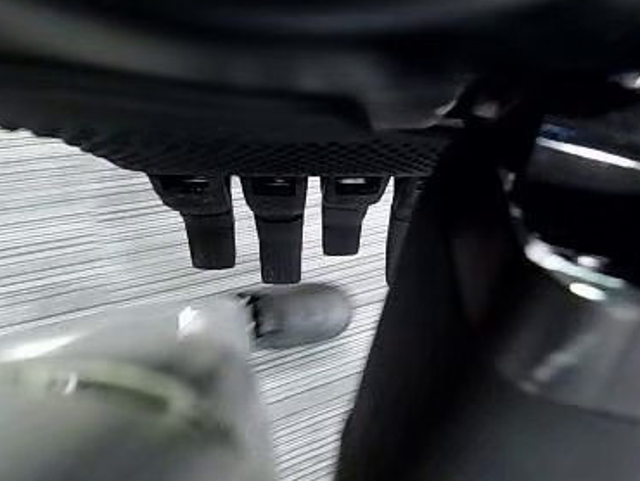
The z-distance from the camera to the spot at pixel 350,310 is 26 in.
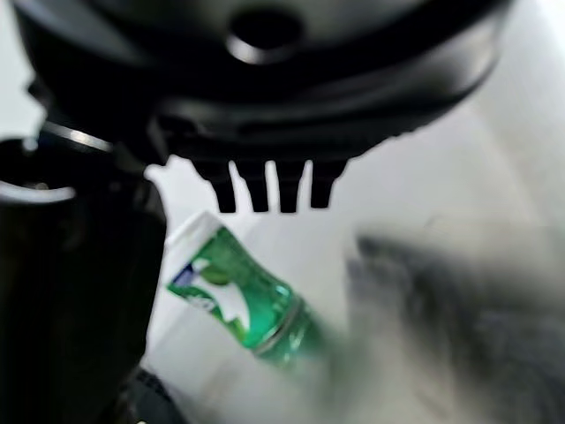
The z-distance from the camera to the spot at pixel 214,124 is 2 in.
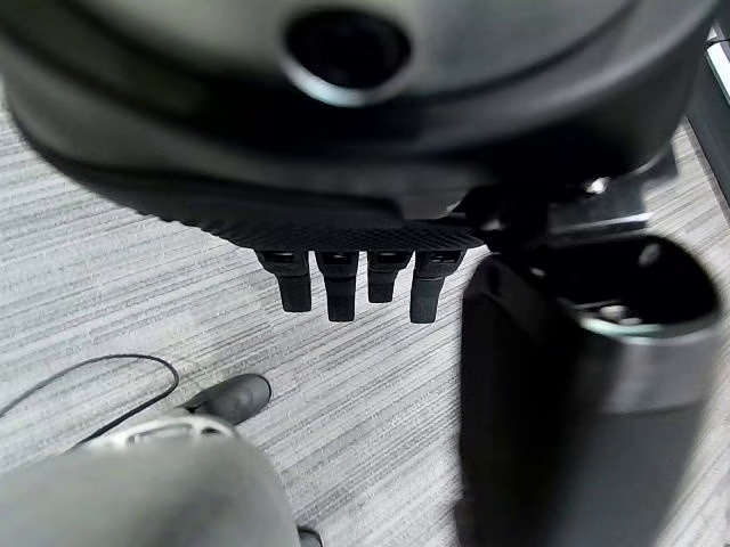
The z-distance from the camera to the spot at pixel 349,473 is 24 in.
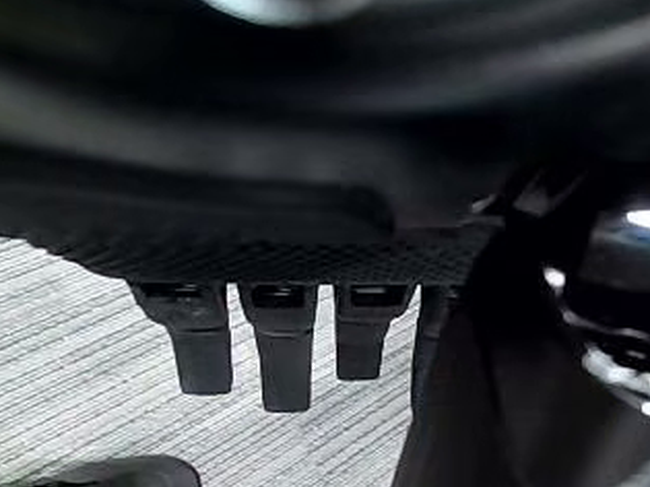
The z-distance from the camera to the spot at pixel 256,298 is 5 in.
